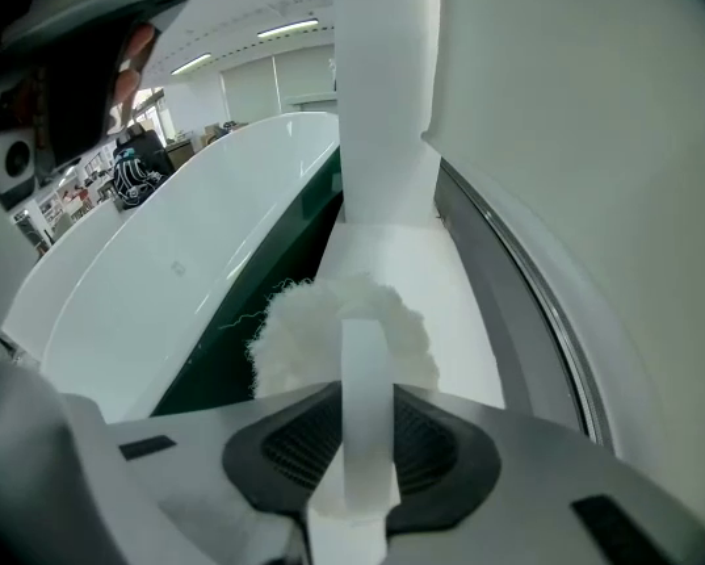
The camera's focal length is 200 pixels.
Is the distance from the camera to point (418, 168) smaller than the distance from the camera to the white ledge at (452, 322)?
Nope

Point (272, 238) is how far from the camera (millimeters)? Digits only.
277

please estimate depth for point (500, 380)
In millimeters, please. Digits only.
209

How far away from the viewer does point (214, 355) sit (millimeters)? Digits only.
195

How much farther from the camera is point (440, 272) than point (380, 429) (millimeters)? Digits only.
253

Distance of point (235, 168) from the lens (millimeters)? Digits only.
703

